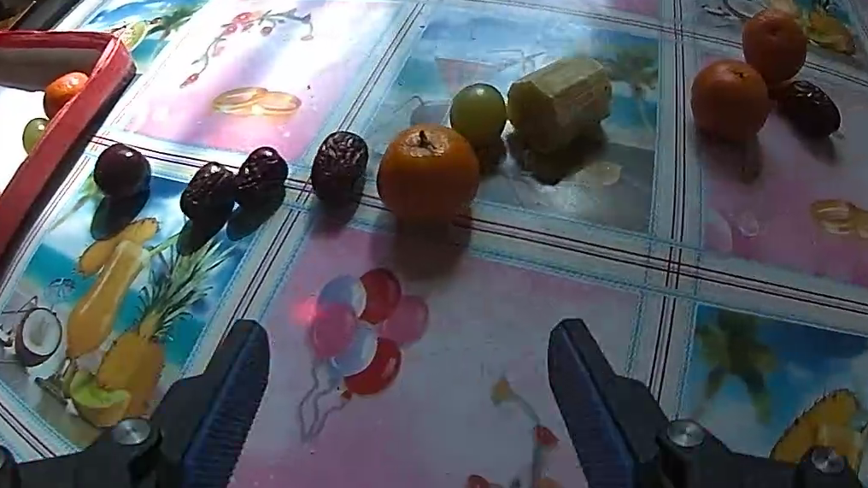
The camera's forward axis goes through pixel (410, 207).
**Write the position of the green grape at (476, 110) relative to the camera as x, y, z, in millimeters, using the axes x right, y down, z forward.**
28, -34, 204

